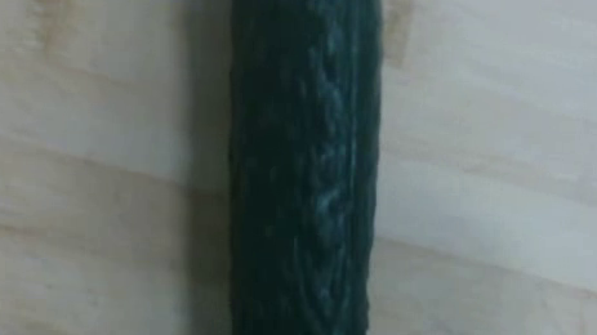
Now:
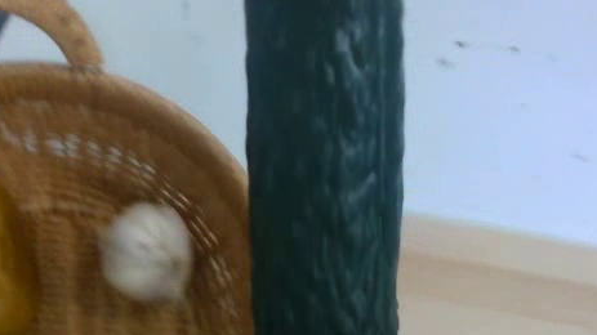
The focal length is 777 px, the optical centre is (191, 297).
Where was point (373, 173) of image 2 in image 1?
moved
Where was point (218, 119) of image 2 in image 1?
out of view
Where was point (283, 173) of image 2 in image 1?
moved
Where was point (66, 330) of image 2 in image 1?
out of view
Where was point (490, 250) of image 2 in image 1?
out of view
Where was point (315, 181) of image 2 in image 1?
moved
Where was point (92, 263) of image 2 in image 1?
out of view
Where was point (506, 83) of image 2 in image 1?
out of view
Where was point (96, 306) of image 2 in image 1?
out of view
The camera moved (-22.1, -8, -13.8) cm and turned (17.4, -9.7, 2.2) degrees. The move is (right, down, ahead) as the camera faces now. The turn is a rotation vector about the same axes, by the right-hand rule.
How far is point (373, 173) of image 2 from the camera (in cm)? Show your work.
In image 1: it moved, so can't triangulate
Depth ~ 12.9 cm
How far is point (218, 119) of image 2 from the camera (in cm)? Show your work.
In image 1: out of view, so can't triangulate
Depth ~ 44.1 cm
